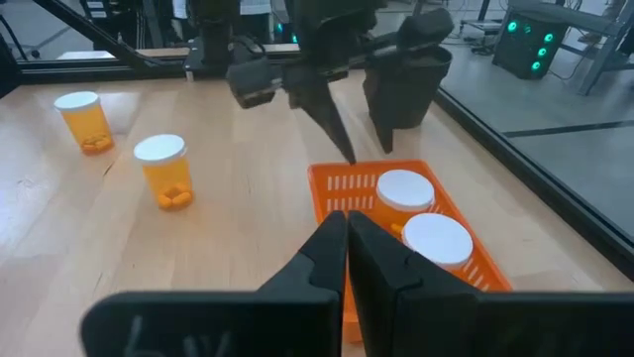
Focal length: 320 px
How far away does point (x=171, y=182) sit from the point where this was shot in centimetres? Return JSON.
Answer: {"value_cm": 31.3}
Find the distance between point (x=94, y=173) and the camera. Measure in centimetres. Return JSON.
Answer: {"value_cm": 36.9}
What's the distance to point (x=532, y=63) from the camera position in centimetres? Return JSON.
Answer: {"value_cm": 289.7}
